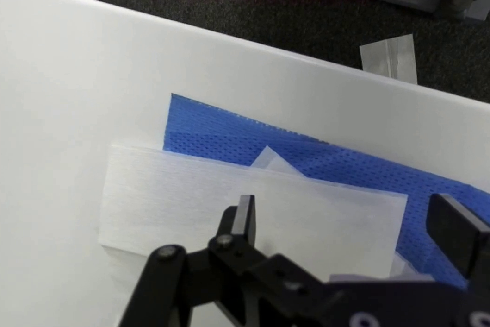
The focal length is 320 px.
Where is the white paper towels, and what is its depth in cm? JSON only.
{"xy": [328, 226], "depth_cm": 19.2}
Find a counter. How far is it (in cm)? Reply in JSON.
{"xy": [55, 106], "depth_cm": 24.3}
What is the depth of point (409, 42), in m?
0.96
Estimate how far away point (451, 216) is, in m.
0.14
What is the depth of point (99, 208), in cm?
25.4
